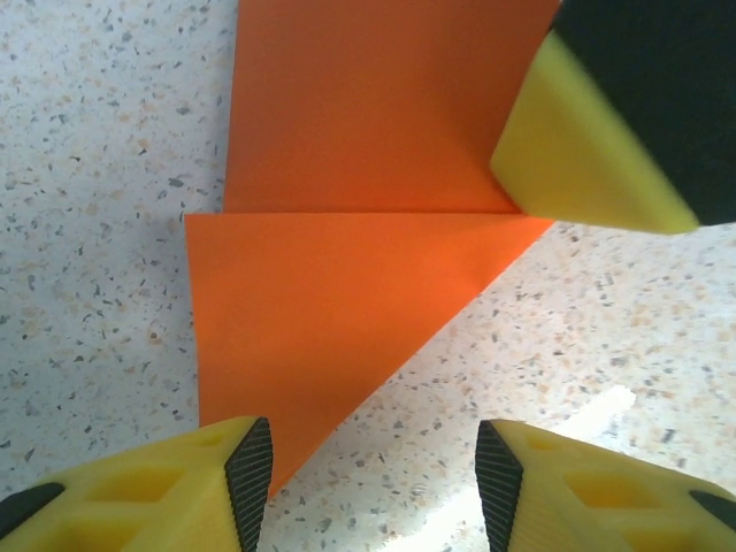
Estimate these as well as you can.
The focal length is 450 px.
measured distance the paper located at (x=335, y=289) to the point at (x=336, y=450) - 5.1cm.
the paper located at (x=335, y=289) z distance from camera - 13.2cm.
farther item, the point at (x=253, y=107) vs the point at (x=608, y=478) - The point at (x=253, y=107).
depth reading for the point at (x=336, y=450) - 13.9cm.
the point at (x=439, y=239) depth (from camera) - 13.4cm.
